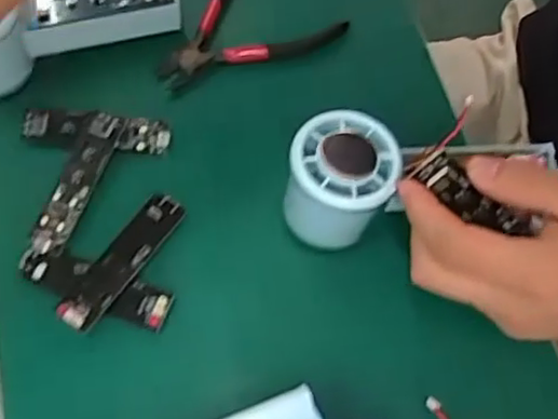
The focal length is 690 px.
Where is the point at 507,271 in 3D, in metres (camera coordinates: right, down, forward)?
(0.105, 0.028, 0.319)

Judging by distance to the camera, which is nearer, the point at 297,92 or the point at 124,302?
the point at 124,302

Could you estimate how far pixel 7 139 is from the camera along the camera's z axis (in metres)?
0.443

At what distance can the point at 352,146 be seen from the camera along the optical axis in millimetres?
352

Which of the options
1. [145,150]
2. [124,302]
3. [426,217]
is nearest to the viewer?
[426,217]

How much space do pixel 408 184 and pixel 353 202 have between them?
28mm

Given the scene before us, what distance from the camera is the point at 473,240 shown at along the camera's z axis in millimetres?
324

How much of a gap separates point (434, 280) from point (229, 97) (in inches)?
7.05

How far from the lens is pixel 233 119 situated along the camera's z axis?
43.3 cm

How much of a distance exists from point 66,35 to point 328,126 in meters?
0.180

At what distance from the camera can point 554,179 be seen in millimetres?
329

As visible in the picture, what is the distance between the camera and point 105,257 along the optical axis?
15.31 inches

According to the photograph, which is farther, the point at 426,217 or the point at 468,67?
the point at 468,67

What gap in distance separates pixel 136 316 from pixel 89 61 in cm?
17.5

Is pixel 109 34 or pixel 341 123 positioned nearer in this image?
pixel 341 123

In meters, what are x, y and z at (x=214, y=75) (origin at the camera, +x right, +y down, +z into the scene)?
(-0.041, -0.085, 0.435)

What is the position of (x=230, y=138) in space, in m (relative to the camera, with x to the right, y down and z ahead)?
(-0.030, -0.044, 0.429)

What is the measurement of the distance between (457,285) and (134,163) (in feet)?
0.665

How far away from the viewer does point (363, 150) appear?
0.351m

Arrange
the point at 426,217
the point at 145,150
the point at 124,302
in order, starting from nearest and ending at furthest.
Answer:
the point at 426,217 < the point at 124,302 < the point at 145,150

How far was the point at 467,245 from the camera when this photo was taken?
326 mm

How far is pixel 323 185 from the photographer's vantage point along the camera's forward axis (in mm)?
345

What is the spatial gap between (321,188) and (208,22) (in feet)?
0.544
